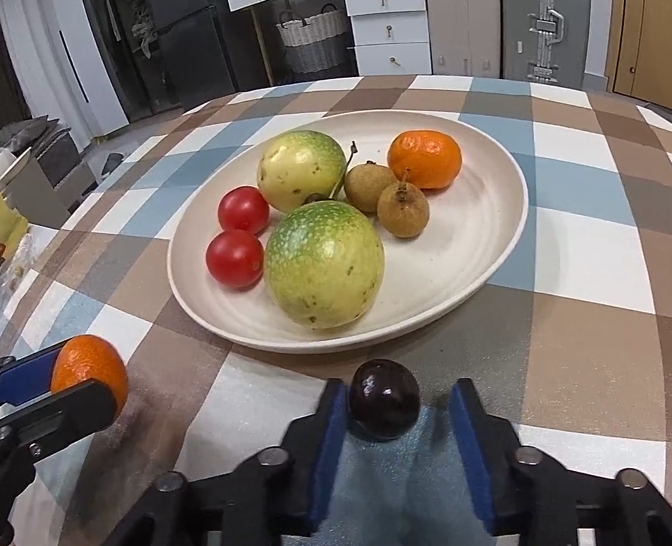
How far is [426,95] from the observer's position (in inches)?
12.69

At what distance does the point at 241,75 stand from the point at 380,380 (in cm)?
207.6

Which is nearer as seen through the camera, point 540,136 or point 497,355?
point 497,355

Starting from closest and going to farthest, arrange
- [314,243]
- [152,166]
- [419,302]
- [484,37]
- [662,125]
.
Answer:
[314,243] < [419,302] < [662,125] < [152,166] < [484,37]

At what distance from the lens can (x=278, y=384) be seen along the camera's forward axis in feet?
0.479

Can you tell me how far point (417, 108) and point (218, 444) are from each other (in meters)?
0.306

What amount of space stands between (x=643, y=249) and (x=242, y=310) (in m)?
0.219

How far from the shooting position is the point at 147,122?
2.365 meters

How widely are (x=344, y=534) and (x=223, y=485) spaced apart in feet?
0.180

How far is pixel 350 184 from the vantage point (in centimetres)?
18.6

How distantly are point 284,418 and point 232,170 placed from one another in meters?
0.175

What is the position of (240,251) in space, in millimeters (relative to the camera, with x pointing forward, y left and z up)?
(170, 47, 11)

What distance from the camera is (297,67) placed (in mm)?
1575

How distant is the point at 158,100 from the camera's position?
2.165 m

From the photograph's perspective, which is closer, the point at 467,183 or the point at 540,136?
the point at 467,183

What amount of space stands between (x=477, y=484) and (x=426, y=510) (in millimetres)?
42

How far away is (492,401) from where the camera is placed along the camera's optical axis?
0.118 m

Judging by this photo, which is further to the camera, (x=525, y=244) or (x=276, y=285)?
(x=525, y=244)

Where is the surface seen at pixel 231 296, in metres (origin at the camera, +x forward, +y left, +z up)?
(0.180, 0.055, -0.011)

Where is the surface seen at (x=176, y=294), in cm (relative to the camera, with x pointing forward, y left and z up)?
(15.7, 7.6, -0.9)

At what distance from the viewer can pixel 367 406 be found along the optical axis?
0.361 ft

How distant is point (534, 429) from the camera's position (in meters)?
0.105

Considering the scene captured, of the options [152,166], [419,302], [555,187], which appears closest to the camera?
[419,302]
